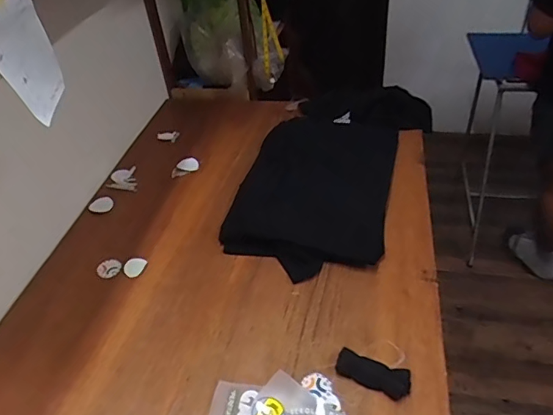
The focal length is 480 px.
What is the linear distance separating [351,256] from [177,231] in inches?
17.02

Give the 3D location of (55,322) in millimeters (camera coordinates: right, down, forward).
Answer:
(-470, 244, 1013)

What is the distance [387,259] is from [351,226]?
10.9cm

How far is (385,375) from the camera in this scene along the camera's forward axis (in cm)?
84.1

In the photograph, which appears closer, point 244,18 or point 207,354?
point 207,354

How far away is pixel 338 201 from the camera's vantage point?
1.165 m

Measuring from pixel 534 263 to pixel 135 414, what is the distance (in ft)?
6.137

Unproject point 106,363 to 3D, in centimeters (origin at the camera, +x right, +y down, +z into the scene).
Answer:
(-32.5, 29.8, 91.2)

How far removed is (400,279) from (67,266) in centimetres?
76.4

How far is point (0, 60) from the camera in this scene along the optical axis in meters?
0.574

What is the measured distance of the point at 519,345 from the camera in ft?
5.929

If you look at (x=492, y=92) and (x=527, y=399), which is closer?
(x=527, y=399)

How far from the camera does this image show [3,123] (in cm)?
115.9

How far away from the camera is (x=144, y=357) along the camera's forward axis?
36.01 inches

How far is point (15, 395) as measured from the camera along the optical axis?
89.5cm

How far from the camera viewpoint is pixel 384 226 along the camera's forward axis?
1.161m

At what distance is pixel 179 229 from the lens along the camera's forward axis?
118.9 centimetres

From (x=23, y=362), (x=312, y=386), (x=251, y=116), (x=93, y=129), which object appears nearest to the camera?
(x=312, y=386)

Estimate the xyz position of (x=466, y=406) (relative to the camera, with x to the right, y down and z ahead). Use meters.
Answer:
(0.649, 0.683, 1.633)

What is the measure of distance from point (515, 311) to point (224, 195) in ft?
4.409

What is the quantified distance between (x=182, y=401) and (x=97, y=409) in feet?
0.487

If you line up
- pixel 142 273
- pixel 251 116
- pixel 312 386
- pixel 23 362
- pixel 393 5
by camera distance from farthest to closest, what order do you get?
pixel 393 5
pixel 251 116
pixel 142 273
pixel 23 362
pixel 312 386
